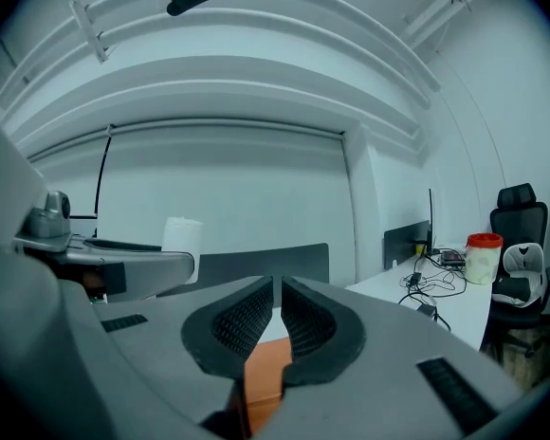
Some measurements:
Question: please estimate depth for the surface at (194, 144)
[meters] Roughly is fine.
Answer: The depth is 0.74 m.

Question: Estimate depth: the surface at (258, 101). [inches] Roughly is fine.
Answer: 27 in.

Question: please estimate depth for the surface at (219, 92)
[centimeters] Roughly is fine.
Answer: 58 cm.

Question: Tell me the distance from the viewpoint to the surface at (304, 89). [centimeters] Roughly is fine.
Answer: I'd say 74 cm.

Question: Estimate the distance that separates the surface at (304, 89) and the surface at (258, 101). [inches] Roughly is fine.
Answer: Somewhere around 14 in.

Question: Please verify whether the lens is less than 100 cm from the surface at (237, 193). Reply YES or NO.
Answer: YES

